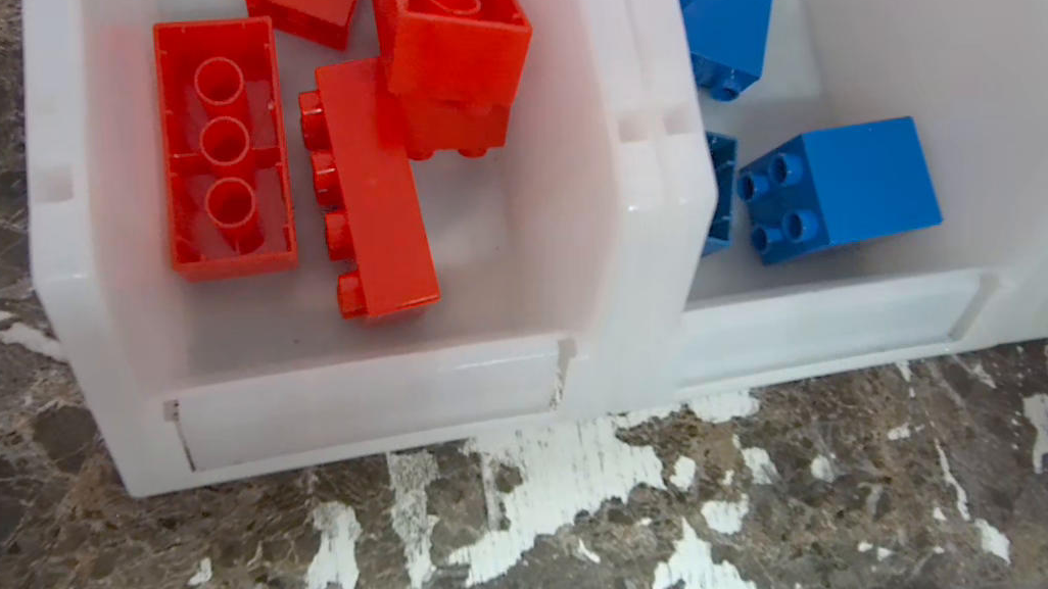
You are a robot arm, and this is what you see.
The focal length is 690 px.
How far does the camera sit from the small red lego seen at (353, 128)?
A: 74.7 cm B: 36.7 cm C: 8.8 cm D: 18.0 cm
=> D: 18.0 cm
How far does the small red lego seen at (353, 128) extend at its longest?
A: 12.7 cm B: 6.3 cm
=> B: 6.3 cm
